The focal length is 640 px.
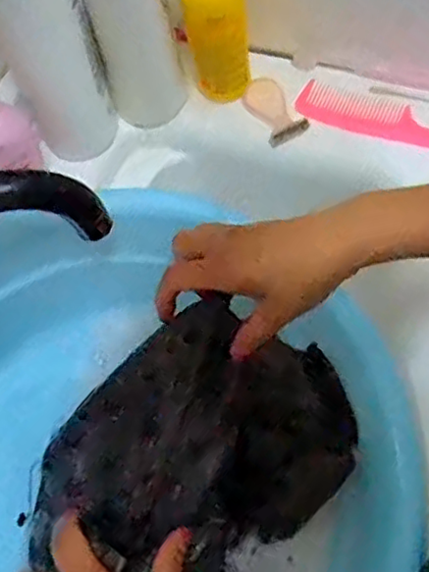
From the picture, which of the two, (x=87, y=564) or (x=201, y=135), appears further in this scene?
(x=201, y=135)

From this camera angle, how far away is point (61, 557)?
16.46 inches

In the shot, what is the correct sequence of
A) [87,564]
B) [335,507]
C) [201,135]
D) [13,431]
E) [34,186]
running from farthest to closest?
[201,135] → [13,431] → [335,507] → [87,564] → [34,186]

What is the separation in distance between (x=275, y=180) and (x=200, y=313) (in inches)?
8.47

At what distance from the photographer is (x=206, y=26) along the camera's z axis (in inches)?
20.82

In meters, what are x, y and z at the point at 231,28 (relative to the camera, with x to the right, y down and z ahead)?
(0.014, -0.227, 0.544)

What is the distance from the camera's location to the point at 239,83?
608 millimetres

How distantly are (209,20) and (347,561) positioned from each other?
1.407 ft

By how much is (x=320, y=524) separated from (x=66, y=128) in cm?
40.2

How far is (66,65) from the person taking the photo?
54.7cm

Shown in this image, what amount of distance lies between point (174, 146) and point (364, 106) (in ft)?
0.645

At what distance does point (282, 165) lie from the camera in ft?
2.031

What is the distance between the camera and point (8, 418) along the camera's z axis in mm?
552

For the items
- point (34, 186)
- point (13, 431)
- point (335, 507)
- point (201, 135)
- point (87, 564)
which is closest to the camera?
point (34, 186)

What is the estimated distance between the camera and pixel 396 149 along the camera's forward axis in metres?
0.589

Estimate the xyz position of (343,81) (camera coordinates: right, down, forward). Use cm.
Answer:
(13.2, -21.1, 63.6)

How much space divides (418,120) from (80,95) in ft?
1.061

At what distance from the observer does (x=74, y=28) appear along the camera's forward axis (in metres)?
0.512

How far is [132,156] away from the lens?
64.7cm

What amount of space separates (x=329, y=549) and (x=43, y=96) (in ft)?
1.440

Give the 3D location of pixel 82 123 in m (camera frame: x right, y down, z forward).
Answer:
(-0.123, -0.153, 0.598)

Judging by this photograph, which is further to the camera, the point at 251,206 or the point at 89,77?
the point at 251,206

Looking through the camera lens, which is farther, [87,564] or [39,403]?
[39,403]
